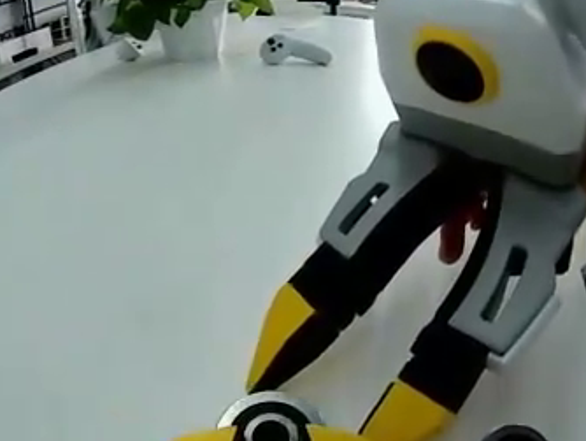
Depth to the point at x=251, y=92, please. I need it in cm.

About 49.2 cm.

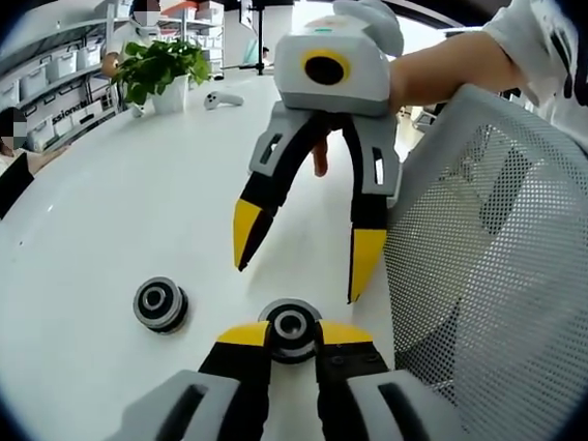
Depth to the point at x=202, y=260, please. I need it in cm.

About 18.0 cm.

